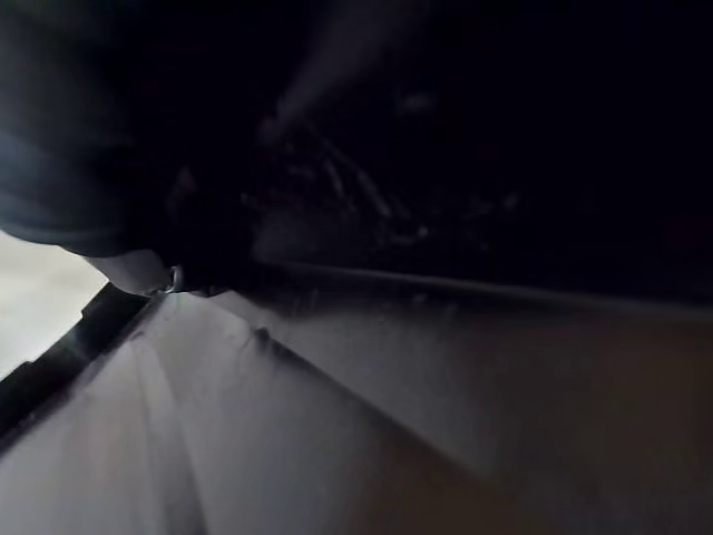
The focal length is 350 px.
Operator: Between point 329,326 and point 545,505, which is nearer the lens?
Robot: Point 545,505
Operator: what is distance of point 423,241 to the camera
Robot: Around 2.6 inches
Operator: i need the depth for point 344,509
Robot: Around 3.0 inches
Operator: How far into the scene is point 66,183, counting from the camera?
Robot: Around 2.5 inches
Operator: Checking: how far is point 479,514 from my camera right now?
Robot: Around 2.4 inches
Operator: camera to point 351,100 distance pls
Robot: Around 2.7 inches
Operator: If I drew a straight line from point 423,241 to point 479,514, how long would it be?
Robot: Around 1.9 inches
